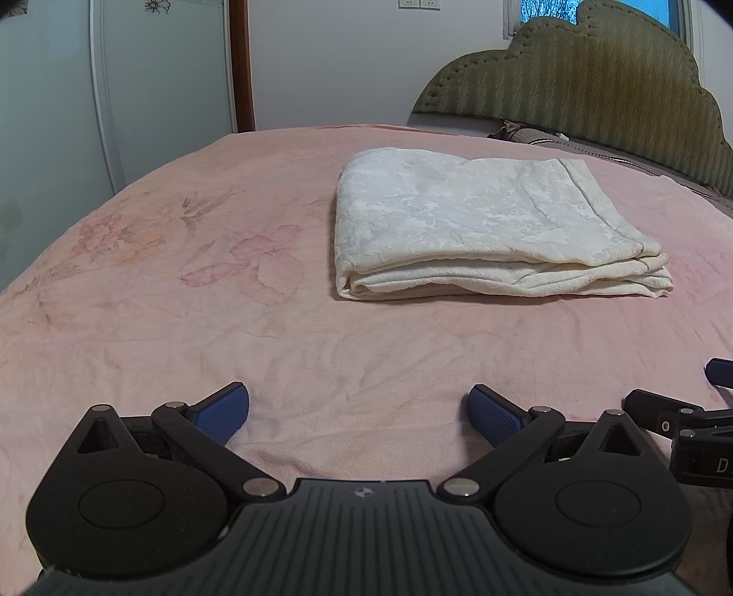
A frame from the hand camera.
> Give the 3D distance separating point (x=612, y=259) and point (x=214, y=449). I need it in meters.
0.27m
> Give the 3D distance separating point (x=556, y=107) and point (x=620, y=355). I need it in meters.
1.45m
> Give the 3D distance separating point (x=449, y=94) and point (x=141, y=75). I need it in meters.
1.13m
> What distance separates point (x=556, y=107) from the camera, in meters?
1.10m
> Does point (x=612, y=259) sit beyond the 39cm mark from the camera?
no
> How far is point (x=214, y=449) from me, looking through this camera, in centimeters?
7cm
